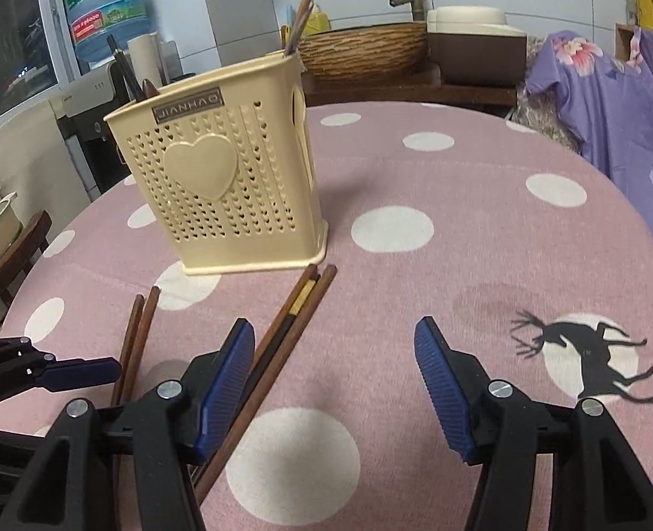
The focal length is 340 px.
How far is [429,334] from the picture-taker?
0.112 m

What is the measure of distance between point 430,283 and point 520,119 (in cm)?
62.9

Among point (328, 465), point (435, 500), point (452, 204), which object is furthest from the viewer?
point (452, 204)

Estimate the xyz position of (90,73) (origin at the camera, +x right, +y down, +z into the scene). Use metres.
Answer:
(-0.675, -0.520, 0.652)

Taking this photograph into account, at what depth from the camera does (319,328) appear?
0.218 m

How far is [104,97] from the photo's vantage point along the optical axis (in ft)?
2.232

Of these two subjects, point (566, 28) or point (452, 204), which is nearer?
point (452, 204)

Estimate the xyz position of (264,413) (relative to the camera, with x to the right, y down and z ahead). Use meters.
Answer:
(-0.036, 0.085, 0.176)

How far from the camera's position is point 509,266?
0.223 m

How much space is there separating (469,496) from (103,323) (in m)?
0.303

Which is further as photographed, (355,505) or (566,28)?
(566,28)

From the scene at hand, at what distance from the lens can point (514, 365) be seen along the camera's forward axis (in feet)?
0.546

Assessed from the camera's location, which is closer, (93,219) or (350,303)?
(350,303)

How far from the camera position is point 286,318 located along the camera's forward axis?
22.1 centimetres

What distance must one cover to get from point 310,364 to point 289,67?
18.2 centimetres

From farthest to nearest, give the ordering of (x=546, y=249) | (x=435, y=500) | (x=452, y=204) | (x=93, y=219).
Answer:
1. (x=93, y=219)
2. (x=452, y=204)
3. (x=546, y=249)
4. (x=435, y=500)

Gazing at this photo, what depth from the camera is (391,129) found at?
0.467 meters

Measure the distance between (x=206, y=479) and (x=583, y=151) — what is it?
0.792 m

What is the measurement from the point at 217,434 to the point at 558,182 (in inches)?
14.81

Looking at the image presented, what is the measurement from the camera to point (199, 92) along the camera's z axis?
17.3 cm

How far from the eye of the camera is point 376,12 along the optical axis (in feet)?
2.984

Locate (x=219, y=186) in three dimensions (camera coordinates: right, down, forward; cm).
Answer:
(-7.5, -5.4, 22.0)

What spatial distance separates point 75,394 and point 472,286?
0.314m
